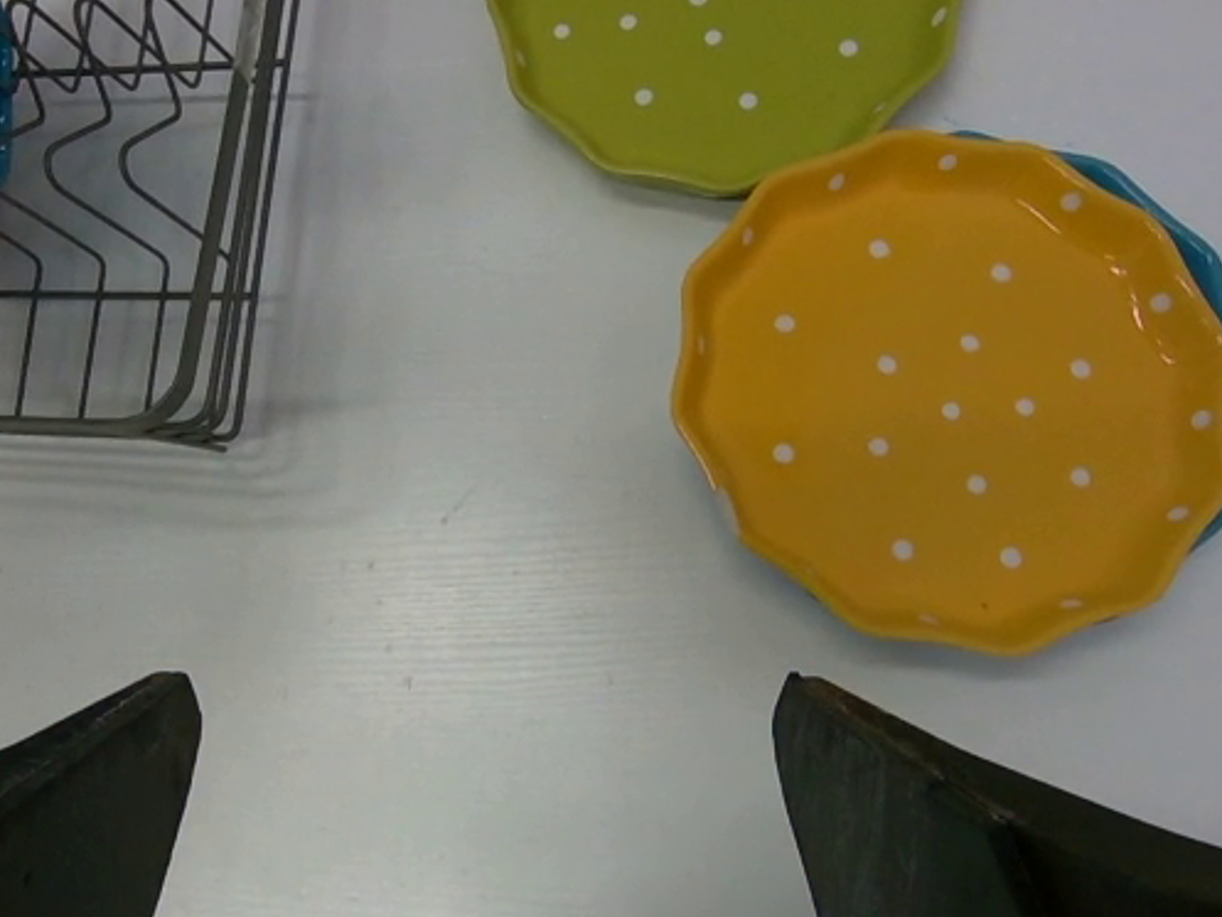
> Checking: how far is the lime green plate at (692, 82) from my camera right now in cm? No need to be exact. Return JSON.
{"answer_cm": 40}
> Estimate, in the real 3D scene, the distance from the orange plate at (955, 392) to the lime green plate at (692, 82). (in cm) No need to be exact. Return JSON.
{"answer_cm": 17}
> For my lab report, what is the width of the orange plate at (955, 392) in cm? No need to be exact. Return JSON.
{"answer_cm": 19}
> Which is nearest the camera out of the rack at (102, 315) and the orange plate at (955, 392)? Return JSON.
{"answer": "orange plate"}
